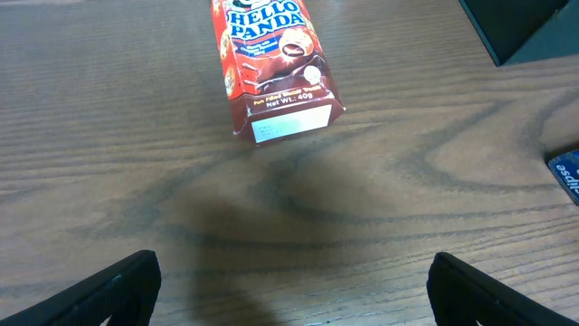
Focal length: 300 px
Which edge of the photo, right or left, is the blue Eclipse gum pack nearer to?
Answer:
Right
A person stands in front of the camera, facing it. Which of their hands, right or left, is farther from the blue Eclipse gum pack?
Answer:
Right
